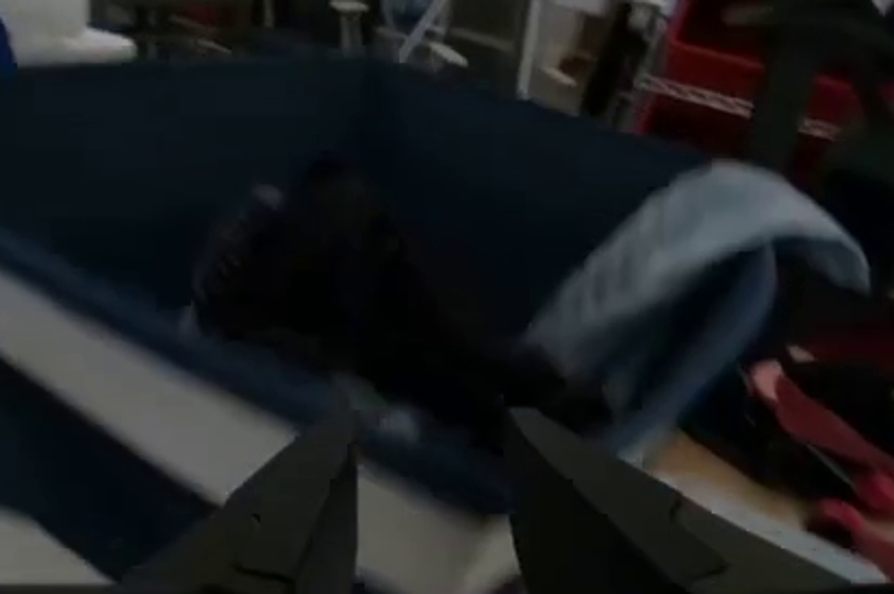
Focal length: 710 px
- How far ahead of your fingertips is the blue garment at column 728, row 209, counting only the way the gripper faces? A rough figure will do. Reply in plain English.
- The forward offset of the blue garment at column 728, row 209 from the gripper's fingertips along the gripper's pointing direction is 23 cm.
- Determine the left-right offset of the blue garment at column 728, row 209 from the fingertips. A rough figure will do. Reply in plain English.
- Centering the tool tip on the blue garment at column 728, row 209 calls for a sideways translation of 16 cm to the right.
